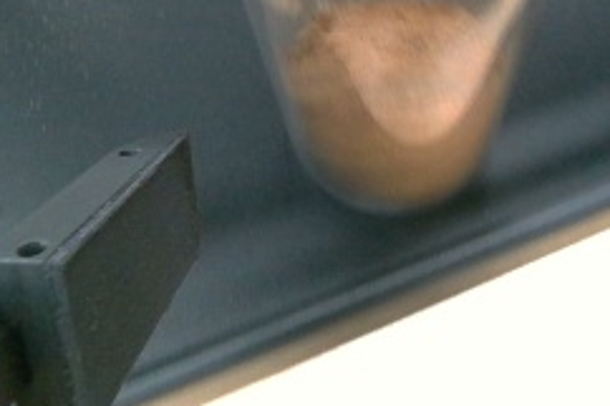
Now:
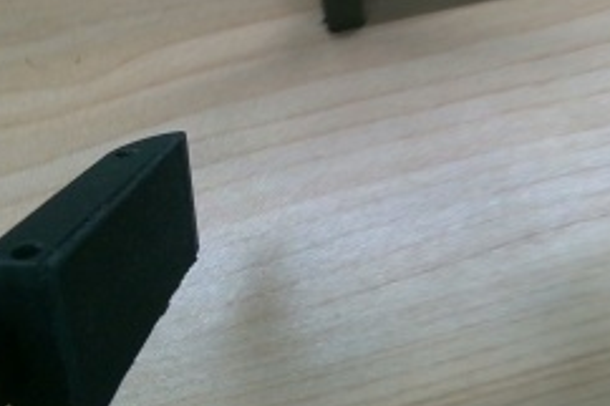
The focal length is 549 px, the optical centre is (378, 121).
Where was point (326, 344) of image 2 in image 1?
out of view
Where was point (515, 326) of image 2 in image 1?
out of view
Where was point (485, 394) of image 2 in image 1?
out of view
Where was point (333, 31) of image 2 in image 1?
out of view
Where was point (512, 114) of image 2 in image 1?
out of view
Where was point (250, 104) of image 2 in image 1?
out of view
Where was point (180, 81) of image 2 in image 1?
out of view
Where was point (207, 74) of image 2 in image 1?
out of view
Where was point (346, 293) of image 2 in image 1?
out of view
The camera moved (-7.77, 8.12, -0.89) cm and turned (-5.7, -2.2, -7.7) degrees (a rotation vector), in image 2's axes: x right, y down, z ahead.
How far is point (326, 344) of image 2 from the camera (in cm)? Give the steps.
In image 1: out of view, so can't triangulate
Estimated depth: about 9.2 cm
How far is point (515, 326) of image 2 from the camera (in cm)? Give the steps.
In image 1: out of view, so can't triangulate
Estimated depth: about 9.3 cm
